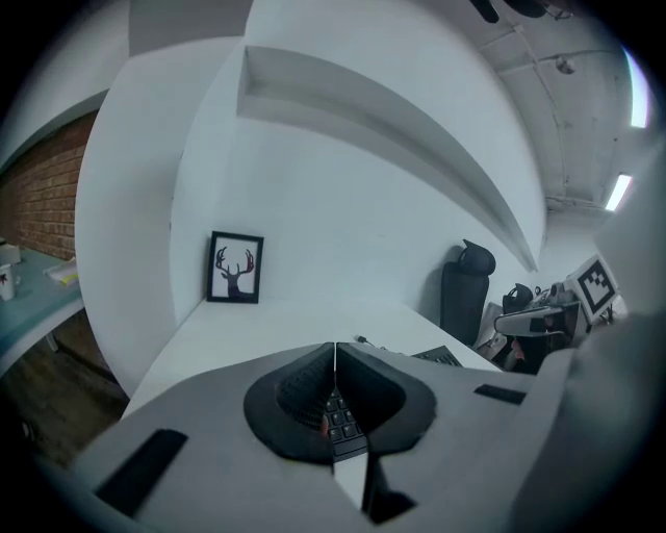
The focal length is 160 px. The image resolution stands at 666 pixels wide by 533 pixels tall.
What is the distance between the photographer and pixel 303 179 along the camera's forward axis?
440mm

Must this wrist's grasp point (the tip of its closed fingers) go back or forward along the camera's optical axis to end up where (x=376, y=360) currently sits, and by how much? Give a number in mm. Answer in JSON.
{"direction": "back", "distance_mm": 31}

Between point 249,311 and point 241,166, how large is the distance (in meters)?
0.42

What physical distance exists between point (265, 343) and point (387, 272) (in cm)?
50.9

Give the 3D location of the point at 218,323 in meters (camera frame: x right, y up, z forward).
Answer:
(-0.268, -0.135, 0.307)

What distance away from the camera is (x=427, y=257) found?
68.0 centimetres

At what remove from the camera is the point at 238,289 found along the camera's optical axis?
16.29 inches

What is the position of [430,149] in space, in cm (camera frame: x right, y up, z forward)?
(41.4, 49.6, 51.4)

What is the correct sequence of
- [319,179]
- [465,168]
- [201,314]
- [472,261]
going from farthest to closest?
[472,261], [465,168], [319,179], [201,314]

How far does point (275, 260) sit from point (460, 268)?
845mm

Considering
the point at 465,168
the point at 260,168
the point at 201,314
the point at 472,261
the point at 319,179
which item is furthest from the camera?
the point at 472,261

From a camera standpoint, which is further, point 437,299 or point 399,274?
point 437,299

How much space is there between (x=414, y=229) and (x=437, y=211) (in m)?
0.18

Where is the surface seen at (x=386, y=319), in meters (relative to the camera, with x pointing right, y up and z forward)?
(0.190, -0.189, 0.523)

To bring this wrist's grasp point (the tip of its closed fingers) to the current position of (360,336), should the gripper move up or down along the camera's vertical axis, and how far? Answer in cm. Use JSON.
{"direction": "down", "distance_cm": 13.0}

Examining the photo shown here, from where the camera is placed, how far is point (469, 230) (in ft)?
2.49

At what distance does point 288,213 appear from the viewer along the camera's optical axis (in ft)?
1.49

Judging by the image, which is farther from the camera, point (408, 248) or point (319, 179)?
point (408, 248)

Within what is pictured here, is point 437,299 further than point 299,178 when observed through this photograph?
Yes

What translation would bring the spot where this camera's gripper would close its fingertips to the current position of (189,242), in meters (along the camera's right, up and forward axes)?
(-0.335, 0.108, 0.174)

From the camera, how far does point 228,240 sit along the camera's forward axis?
0.40 m

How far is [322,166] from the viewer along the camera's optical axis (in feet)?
1.46

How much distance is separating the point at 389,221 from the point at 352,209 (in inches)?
6.44

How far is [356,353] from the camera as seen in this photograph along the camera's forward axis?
90 mm

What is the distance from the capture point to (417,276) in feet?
2.25

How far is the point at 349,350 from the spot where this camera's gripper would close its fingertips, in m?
0.02

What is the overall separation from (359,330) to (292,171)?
0.51 metres
